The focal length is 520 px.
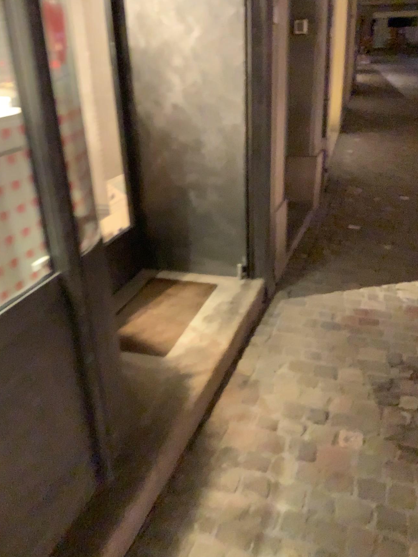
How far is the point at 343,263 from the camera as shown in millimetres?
3333

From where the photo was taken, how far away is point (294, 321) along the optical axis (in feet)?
8.70

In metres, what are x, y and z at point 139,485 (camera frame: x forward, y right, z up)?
(1.57, -0.21, -0.62)

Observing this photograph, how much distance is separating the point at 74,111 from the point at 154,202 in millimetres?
614

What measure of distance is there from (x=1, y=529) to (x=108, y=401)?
55cm

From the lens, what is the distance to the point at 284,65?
3.80 metres

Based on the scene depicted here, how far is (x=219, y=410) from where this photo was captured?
202 cm

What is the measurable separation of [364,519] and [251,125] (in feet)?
5.78

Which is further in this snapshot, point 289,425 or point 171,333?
point 171,333

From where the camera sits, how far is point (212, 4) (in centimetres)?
229

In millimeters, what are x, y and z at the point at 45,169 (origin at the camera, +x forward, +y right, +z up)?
(1176, -373, 250)

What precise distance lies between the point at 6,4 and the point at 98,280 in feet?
2.46

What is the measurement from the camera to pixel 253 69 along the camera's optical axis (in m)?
2.41

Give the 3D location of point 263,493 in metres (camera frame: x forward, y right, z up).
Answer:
(1.65, 0.17, -0.68)

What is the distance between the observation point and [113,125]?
105 inches

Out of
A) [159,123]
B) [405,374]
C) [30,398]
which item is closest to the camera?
[30,398]

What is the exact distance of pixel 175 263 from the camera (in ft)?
9.57

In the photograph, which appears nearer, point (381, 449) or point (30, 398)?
point (30, 398)

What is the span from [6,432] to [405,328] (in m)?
2.02

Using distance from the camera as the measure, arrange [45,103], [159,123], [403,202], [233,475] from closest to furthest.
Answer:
[45,103] < [233,475] < [159,123] < [403,202]

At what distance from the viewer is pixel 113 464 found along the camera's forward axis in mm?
1624

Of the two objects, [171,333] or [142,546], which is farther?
[171,333]

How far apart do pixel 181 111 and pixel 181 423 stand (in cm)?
152
